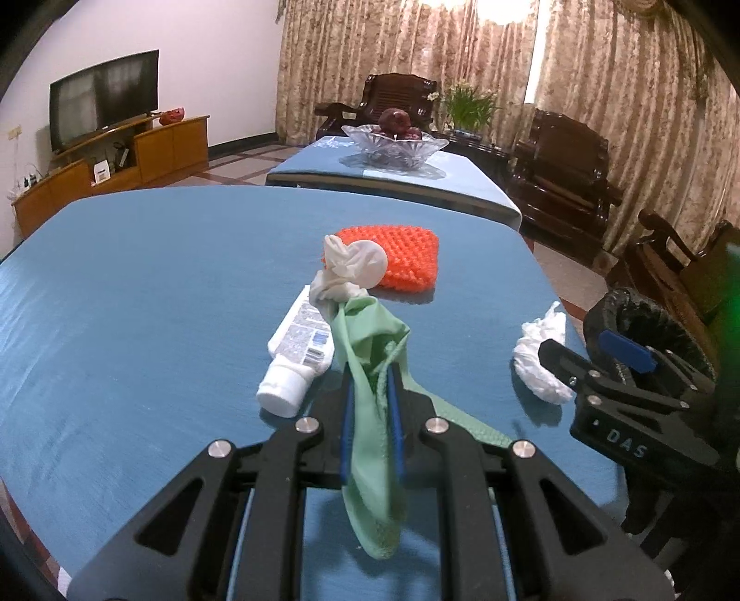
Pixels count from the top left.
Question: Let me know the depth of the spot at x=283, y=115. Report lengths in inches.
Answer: Approximately 121.5 in

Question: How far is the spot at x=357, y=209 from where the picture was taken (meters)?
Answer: Approximately 0.413 m

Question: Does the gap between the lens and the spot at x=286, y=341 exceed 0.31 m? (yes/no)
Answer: No

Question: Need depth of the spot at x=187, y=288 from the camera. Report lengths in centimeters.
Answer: Approximately 24.4 cm

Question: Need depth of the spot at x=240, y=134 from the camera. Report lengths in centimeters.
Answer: Approximately 283.8 cm

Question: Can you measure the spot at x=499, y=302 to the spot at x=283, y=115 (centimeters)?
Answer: Approximately 400.6 cm

